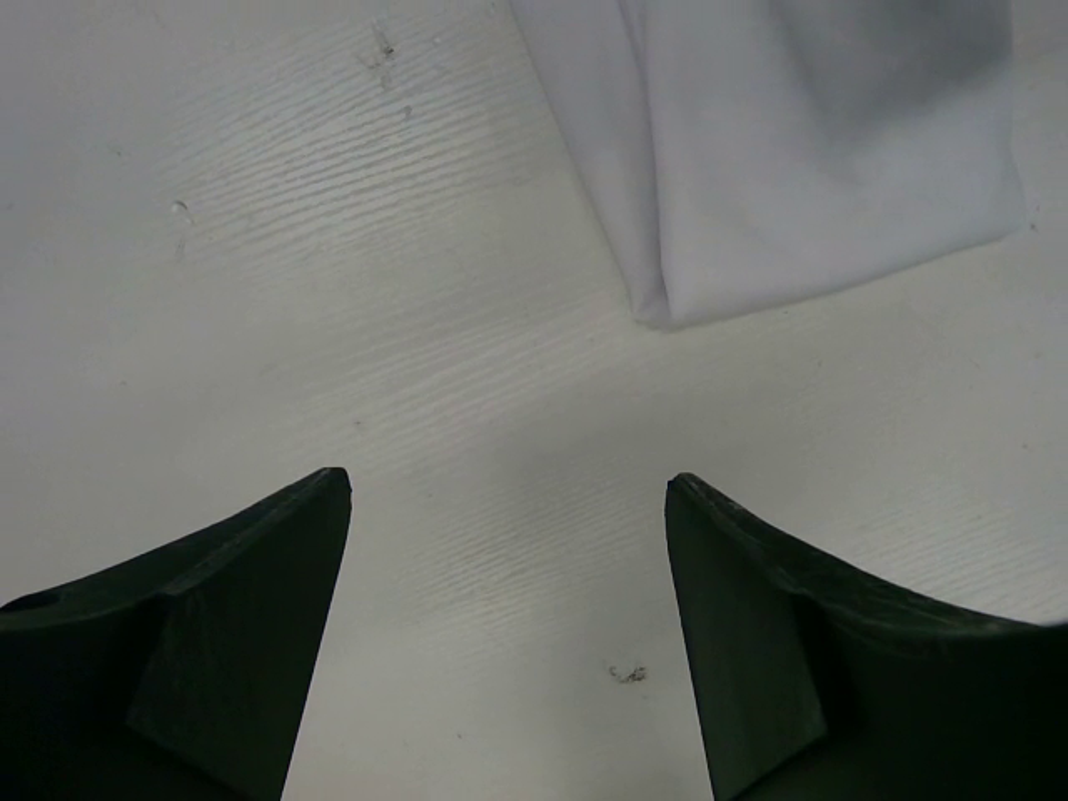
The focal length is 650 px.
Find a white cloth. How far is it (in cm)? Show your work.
Position in the image: (776, 151)
Edge pixels: (576, 162), (1012, 162)
Span in pixels = 1012 - 576 = 436 px
Real span: about 17.1 cm
Distance = focal length * real span / span in pixels = 650 * 17.1 / 436 = 25.5 cm
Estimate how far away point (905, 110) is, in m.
0.25
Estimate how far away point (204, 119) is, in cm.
23.8
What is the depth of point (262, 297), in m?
0.25
